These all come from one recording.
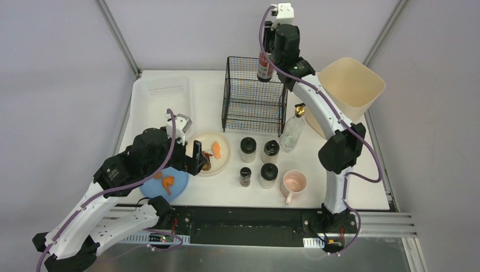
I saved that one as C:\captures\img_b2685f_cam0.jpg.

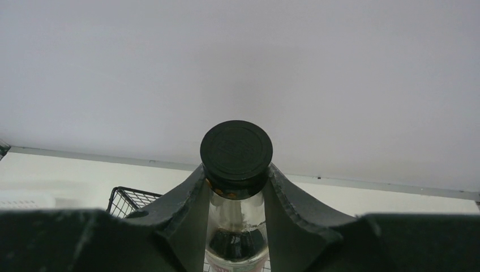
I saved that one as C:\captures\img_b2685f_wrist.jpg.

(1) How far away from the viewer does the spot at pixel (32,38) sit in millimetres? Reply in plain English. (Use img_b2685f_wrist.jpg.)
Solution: The spot at pixel (32,38) has a depth from the camera of 362 millimeters.
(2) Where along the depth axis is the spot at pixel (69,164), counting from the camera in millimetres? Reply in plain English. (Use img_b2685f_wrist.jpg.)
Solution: The spot at pixel (69,164) appears at a camera distance of 586 millimeters.
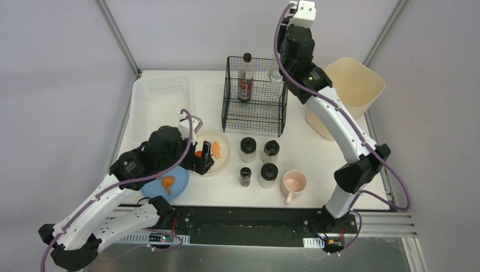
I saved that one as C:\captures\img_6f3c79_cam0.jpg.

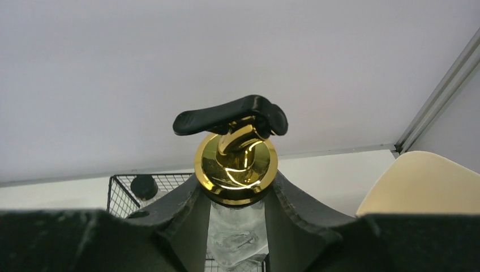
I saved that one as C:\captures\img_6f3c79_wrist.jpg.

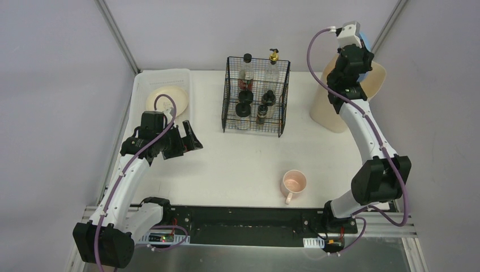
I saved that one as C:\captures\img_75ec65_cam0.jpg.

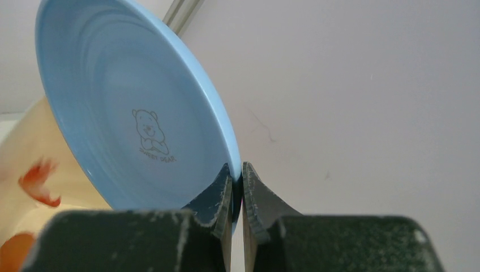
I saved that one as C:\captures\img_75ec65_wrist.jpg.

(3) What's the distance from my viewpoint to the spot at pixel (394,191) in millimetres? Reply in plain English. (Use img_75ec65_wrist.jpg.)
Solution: Looking through the camera, the spot at pixel (394,191) is about 313 millimeters away.
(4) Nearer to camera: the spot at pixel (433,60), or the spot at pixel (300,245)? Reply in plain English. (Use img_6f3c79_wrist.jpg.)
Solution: Comparing how far the spot at pixel (433,60) and the spot at pixel (300,245) are from the camera, the nearer is the spot at pixel (300,245).
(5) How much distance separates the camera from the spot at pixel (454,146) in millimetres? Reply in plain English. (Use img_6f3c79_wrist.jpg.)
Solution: Relative to the camera, the spot at pixel (454,146) sits at a depth of 556 millimeters.
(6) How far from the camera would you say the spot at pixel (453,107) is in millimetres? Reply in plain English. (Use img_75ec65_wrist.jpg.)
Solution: In camera coordinates, the spot at pixel (453,107) has a depth of 271 millimeters.
